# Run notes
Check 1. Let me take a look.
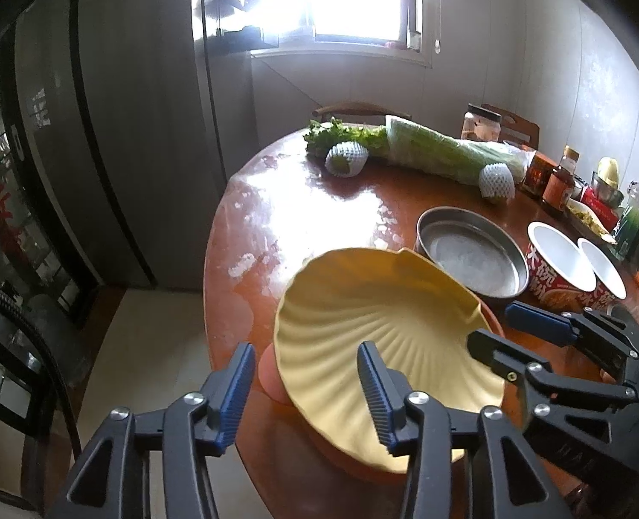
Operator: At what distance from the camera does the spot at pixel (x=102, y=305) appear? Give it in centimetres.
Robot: I'd say 106.8 centimetres.
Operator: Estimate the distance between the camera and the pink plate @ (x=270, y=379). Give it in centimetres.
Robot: That's 13.2 centimetres.
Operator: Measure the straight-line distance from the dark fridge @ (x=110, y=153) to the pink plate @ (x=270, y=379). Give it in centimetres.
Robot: roughly 99.4 centimetres
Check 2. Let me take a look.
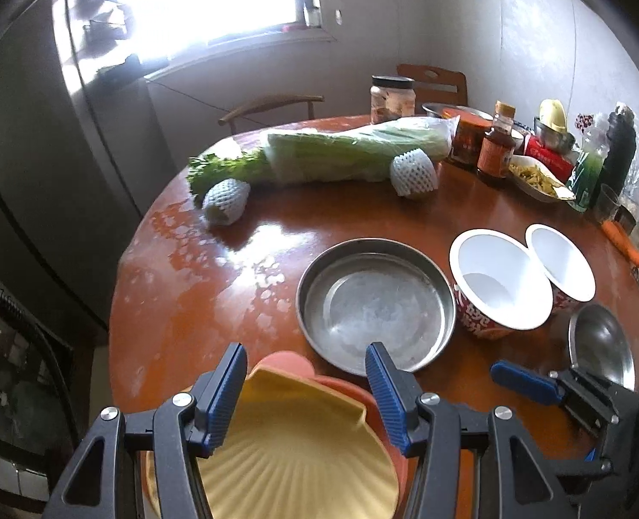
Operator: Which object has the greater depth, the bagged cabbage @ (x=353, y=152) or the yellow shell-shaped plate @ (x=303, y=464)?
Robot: The bagged cabbage is further away.
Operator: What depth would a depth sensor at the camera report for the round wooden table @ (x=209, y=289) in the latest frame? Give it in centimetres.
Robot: The round wooden table @ (x=209, y=289) in the latest frame sits about 25.5 centimetres away.
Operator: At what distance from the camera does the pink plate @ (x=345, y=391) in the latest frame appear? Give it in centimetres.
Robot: Estimated at 15.4 centimetres.
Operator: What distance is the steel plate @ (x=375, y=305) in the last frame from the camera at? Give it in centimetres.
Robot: Roughly 23.1 centimetres.
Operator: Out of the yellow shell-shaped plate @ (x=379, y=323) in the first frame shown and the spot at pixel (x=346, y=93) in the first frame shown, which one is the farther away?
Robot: It would be the spot at pixel (x=346, y=93) in the first frame shown.
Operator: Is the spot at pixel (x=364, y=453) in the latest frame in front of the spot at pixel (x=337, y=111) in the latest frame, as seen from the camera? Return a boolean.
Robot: true
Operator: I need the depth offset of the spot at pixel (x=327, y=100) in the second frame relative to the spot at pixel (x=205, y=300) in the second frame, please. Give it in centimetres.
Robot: The gap is 92.0 centimetres.
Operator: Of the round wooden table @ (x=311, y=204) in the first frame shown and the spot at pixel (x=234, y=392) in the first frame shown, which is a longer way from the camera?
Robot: The round wooden table @ (x=311, y=204) in the first frame shown is the more distant one.
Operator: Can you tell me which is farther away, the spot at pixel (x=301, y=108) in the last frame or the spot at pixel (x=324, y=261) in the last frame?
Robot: It would be the spot at pixel (x=301, y=108) in the last frame.
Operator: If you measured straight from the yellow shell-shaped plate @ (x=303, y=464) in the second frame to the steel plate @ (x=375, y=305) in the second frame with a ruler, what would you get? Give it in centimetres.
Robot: The distance is about 14.7 centimetres.
